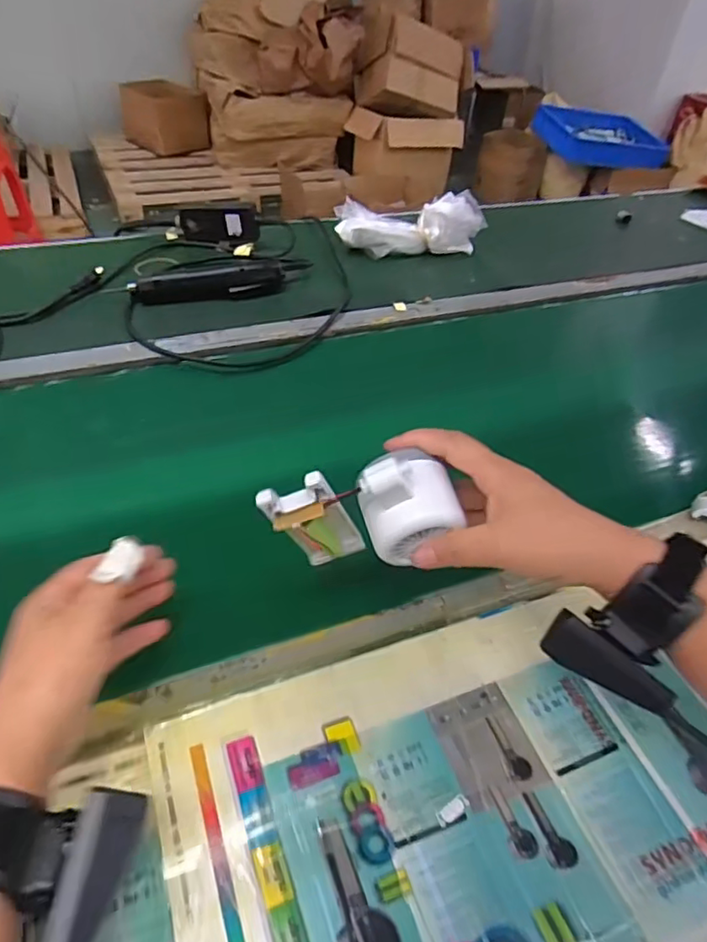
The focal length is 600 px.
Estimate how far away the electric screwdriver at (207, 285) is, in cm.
81.5
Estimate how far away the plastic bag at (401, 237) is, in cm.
94.8
